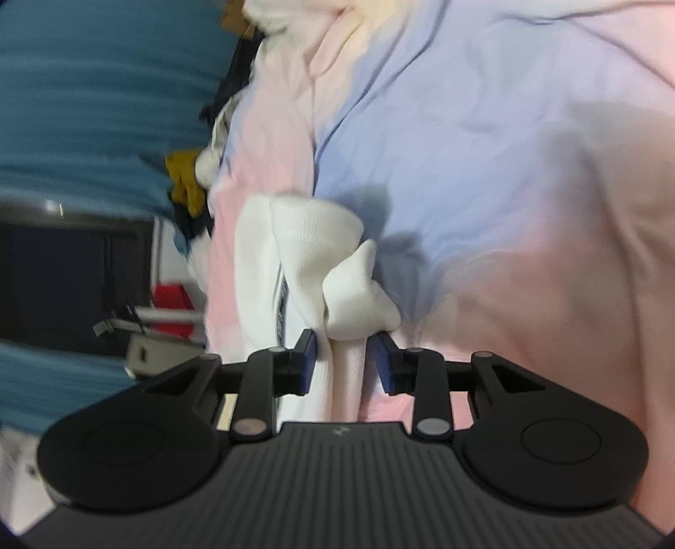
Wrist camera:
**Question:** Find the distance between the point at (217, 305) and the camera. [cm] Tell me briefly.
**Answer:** Maybe 50.2 centimeters.

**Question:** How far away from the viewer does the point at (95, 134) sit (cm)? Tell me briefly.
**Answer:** 109.5 centimeters from the camera.

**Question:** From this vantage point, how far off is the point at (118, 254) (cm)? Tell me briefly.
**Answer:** Looks like 152.3 centimeters.

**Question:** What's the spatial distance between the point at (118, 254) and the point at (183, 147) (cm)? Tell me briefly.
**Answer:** approx 77.1 centimeters

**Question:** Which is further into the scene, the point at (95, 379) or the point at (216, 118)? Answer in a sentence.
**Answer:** I'd go with the point at (95, 379).

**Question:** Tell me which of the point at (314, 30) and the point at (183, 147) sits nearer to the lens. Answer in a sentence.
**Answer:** The point at (314, 30) is nearer the lens.

